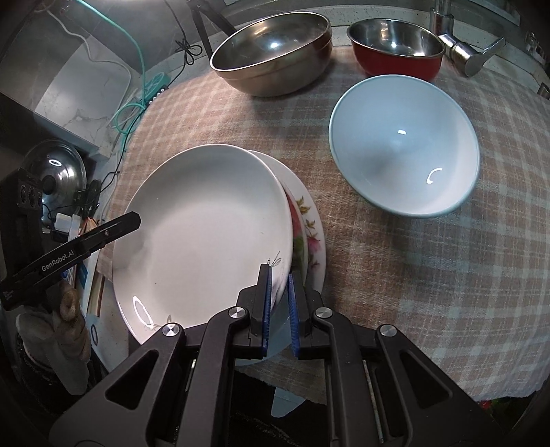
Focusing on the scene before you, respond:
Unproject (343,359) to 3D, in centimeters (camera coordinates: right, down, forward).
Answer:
(2.1, 4.4, 5.3)

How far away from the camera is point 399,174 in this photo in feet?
0.49

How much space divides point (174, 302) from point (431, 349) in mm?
226

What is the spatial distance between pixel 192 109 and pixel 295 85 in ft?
0.62

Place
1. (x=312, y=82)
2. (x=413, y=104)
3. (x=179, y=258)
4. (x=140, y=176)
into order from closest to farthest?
1. (x=413, y=104)
2. (x=179, y=258)
3. (x=312, y=82)
4. (x=140, y=176)

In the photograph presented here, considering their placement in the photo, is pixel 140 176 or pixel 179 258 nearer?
pixel 179 258

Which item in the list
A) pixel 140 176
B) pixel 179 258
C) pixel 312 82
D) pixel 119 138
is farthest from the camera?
pixel 119 138

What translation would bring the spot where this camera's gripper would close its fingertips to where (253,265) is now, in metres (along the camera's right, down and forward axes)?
(-0.018, -0.002, 0.018)

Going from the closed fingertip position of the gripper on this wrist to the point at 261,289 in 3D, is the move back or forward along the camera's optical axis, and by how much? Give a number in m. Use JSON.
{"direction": "back", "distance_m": 0.035}

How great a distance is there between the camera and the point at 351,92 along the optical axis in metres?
0.13

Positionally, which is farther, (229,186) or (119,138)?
(119,138)

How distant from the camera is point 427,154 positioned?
131 millimetres

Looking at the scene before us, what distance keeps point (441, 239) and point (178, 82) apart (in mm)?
597

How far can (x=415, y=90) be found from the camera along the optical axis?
0.11 metres

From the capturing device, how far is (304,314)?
0.255ft

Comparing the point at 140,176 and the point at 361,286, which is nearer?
the point at 361,286

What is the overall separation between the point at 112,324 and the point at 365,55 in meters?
0.61

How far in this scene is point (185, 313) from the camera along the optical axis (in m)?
0.15

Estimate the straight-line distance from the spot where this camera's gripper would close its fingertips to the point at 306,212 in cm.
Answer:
5.2

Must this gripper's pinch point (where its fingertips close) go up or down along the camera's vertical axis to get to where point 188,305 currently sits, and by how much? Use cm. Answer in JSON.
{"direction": "down", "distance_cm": 3.7}

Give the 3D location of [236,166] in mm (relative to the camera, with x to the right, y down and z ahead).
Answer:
(-31, -40, 160)

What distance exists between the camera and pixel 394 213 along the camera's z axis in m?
0.11

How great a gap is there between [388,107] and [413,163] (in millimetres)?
49

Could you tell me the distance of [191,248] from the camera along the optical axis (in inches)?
6.79

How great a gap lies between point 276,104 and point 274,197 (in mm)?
148

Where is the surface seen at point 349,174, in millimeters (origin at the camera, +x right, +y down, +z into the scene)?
(44, -26, 123)

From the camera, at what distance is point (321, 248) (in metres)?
0.14
